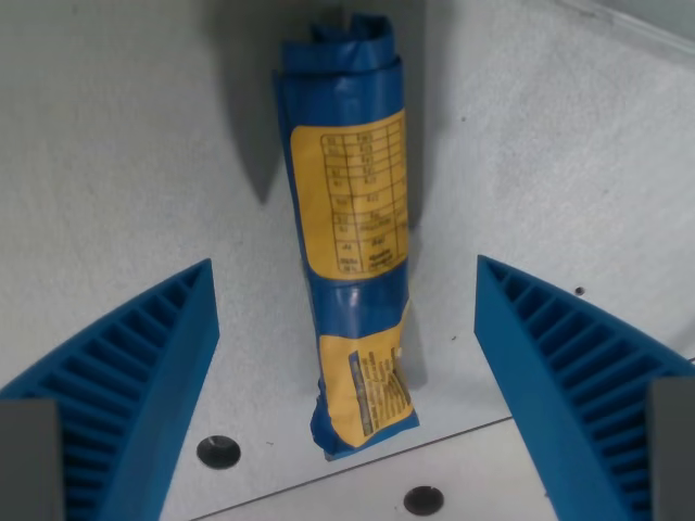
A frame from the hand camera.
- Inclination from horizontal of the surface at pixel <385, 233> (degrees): 27
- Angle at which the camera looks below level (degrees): 63
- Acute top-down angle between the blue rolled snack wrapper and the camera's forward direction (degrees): 2
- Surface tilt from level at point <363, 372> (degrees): 3
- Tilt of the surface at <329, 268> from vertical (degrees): 57
